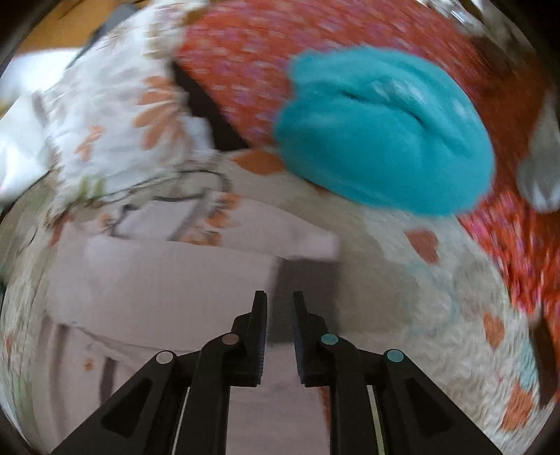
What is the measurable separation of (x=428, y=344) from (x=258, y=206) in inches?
11.38

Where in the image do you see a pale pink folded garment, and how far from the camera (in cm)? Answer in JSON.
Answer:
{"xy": [165, 277], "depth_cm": 22.7}

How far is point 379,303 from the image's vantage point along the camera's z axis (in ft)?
0.72

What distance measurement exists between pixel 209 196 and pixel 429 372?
0.38 meters

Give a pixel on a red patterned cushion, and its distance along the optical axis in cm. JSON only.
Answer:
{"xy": [245, 63], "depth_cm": 29.0}

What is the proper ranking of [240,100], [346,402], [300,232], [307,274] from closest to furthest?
1. [346,402]
2. [307,274]
3. [300,232]
4. [240,100]

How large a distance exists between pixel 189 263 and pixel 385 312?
0.764ft

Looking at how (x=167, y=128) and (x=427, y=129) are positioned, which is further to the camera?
(x=167, y=128)

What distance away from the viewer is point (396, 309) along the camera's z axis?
215mm

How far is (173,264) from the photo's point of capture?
237 mm

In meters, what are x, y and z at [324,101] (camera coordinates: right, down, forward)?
(0.065, -0.188, 0.243)

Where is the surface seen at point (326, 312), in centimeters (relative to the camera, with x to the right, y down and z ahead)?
(5.3, 7.6, 21.4)

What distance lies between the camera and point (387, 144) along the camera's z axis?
225 millimetres

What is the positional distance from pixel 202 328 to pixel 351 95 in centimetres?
32.5

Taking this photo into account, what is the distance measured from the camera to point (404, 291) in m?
0.23

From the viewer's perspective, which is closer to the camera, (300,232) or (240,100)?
(300,232)

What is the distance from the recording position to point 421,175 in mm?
230

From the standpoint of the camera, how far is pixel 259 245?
0.848 feet

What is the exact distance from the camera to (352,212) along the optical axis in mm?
298
